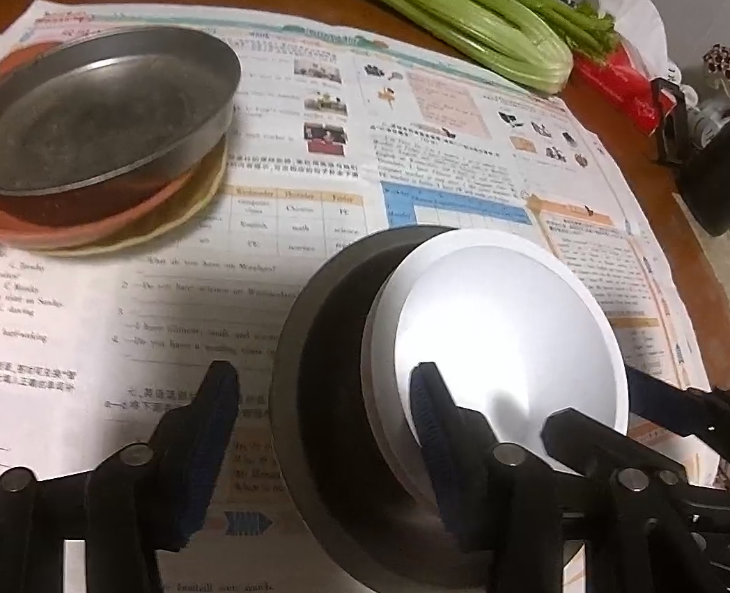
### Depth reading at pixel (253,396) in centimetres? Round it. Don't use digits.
sixteen centimetres

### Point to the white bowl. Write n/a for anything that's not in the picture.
(510,342)

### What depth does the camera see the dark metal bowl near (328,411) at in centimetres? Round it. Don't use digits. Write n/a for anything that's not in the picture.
twelve centimetres

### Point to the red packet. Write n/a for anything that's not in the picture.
(614,91)

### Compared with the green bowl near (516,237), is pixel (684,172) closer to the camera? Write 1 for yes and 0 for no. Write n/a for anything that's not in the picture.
n/a

